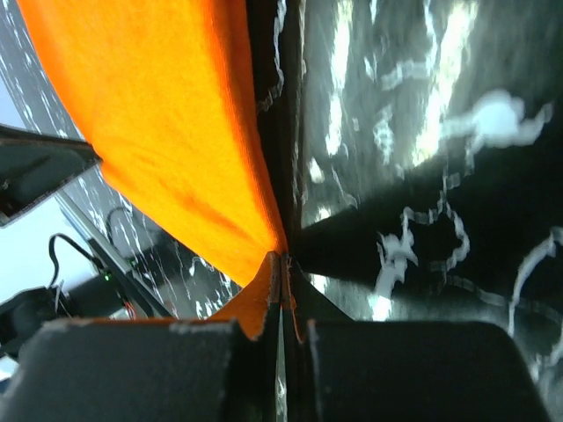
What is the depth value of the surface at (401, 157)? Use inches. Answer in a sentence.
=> From the viewpoint of this photo, the surface at (401, 157) is 3.6in away.
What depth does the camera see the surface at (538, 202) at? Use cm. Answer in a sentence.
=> The surface at (538, 202) sits 7.2cm from the camera.
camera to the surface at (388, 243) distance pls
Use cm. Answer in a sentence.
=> From the viewpoint of this photo, the surface at (388, 243) is 10.7cm away.
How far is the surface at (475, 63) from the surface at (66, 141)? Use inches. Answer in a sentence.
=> The actual distance between the surface at (475, 63) and the surface at (66, 141) is close to 11.5in.
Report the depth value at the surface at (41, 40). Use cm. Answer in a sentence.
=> Looking through the camera, the surface at (41, 40) is about 22.6cm away.
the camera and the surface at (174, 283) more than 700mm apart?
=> No.
